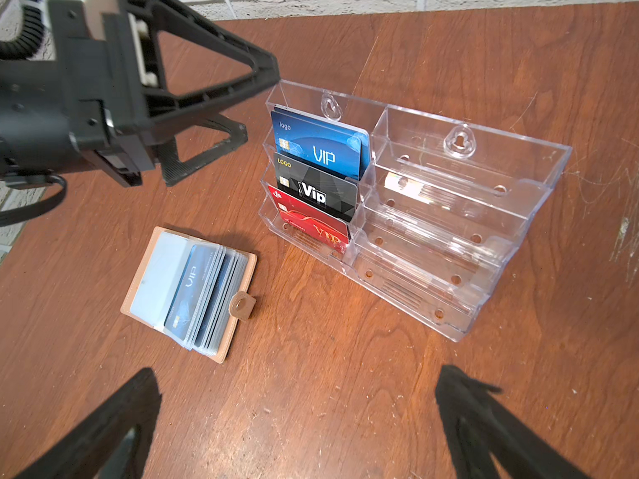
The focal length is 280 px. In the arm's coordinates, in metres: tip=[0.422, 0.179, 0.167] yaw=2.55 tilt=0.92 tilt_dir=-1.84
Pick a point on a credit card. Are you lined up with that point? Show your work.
Credit card: at (323, 190)
Spot straight below the gripper: (374, 363)
Gap right in the picture ≈ -0.020 m
Gap up in the picture ≈ 0.123 m
Picture right, in the arm's axes = (cos(yaw), sin(yaw)) = (cos(2.55), sin(2.55)) = (-0.830, 0.558)
Picture up, in the arm's axes = (-sin(yaw), cos(yaw)) = (-0.558, -0.830)
Move = gap right × picture right + gap up × picture up = -0.020 × (-0.830, 0.558) + 0.123 × (-0.558, -0.830) = (-0.052, -0.113) m
Target = tip + move = (0.422, 0.179) + (-0.052, -0.113) = (0.370, 0.066) m
Distance to move = √((-0.052)² + (-0.113)²) = 0.124 m
Lined up (within 0.02 m)? 0.124 ≥ 0.02, so no
